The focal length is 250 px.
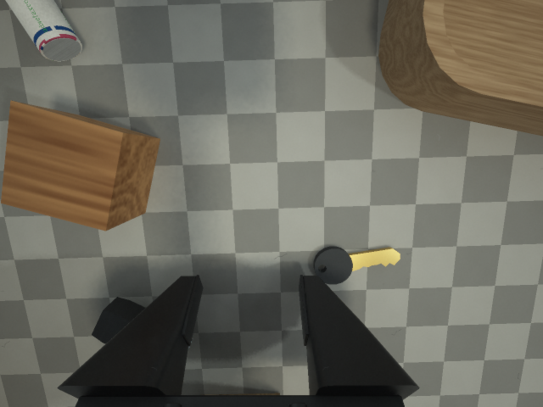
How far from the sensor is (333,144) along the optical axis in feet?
0.37

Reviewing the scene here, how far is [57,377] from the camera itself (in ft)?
0.44

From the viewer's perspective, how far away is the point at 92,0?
101mm

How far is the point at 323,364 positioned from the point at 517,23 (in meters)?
0.15

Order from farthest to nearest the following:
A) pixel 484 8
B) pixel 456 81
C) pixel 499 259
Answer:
1. pixel 499 259
2. pixel 484 8
3. pixel 456 81

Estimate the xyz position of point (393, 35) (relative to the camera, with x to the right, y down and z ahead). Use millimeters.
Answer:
(45, -62, 93)

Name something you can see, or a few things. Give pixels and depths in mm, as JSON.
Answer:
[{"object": "block", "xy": [76, 167], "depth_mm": 85}, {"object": "key", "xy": [349, 262], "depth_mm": 119}]

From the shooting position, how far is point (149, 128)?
11.0cm

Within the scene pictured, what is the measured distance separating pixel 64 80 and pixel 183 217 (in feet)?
0.25

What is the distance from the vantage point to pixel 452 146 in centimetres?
11.2

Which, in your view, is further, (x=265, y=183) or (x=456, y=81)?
(x=265, y=183)

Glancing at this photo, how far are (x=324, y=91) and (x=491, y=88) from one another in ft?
0.18

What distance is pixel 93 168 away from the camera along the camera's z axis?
8.5 cm

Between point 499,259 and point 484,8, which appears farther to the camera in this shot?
point 499,259

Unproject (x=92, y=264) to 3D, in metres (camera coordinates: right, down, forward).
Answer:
(-0.086, 0.029, 0.122)

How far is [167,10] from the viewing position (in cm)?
10.2

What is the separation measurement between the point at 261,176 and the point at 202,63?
0.175 feet

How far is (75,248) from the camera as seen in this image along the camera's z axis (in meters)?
0.12
